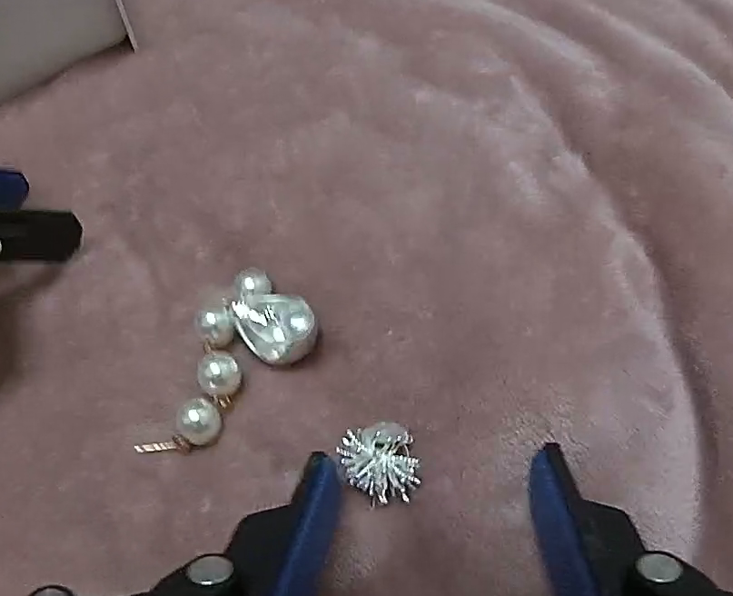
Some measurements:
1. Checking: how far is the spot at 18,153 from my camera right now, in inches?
9.2 inches
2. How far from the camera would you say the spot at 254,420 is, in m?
0.139 meters
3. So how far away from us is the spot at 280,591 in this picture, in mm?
76 millimeters
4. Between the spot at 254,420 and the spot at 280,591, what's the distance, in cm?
6.6 centimeters
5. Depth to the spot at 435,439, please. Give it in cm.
12.7 centimeters
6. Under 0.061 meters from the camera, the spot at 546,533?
no
